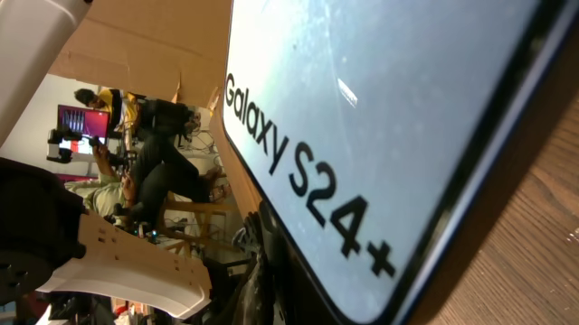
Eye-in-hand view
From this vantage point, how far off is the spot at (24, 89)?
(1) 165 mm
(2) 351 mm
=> 1
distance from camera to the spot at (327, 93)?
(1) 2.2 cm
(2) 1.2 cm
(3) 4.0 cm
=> 3
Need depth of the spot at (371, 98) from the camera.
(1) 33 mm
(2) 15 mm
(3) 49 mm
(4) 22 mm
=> 1
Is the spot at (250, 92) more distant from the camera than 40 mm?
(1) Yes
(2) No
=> 1
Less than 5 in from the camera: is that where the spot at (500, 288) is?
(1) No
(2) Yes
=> 1
